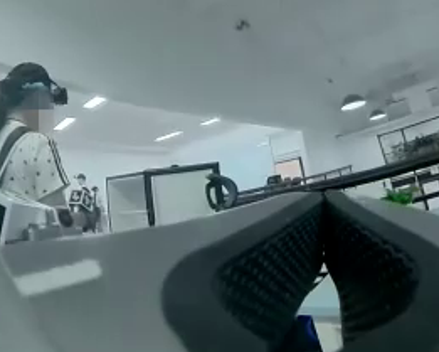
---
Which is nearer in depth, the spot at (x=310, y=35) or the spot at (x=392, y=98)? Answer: Pretty sure it's the spot at (x=310, y=35).
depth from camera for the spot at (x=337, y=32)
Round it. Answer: It's about 3.7 metres away.
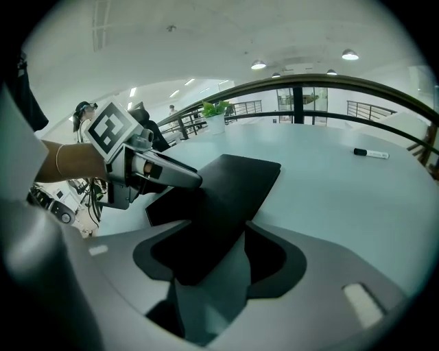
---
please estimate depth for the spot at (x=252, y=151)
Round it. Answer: Somewhere near 0.3 metres.
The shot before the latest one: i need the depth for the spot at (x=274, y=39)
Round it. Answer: About 3.9 metres from the camera.
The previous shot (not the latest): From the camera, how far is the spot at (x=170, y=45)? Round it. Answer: It's roughly 3.1 metres from the lens.
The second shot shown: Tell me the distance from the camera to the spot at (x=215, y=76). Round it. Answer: Around 3.1 metres.
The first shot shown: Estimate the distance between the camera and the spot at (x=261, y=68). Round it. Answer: Looks like 4.3 metres.
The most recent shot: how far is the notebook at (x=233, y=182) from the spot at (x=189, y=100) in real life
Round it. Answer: Approximately 6.5 metres.
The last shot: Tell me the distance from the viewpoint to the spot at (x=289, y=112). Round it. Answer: The depth is 0.6 metres.
